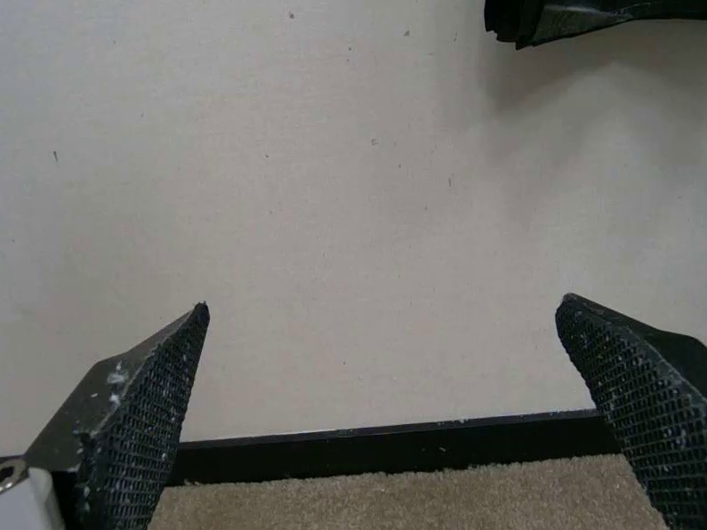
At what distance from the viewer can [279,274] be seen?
476 mm

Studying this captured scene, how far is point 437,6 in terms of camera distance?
390 millimetres

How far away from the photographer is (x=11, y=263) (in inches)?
18.54

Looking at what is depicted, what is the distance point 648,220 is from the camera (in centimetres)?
45.3

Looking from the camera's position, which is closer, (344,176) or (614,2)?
(614,2)

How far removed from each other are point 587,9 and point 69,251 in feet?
1.73

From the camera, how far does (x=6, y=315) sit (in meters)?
0.49

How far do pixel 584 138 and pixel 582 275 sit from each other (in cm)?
11.5

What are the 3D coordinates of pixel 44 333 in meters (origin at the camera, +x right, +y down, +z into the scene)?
(-0.363, 0.060, 0.500)

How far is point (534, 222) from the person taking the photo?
45.6 centimetres

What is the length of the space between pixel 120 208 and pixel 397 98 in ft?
0.98

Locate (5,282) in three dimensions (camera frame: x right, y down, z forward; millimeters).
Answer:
(-391, 15, 478)

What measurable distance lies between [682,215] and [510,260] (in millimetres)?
176

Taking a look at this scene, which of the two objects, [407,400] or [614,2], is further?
[407,400]

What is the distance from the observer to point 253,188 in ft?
1.46

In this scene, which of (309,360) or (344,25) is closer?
(344,25)

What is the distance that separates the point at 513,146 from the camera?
1.411ft

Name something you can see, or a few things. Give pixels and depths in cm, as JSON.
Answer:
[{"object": "black baseboard", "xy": [349, 445], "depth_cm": 55.1}]
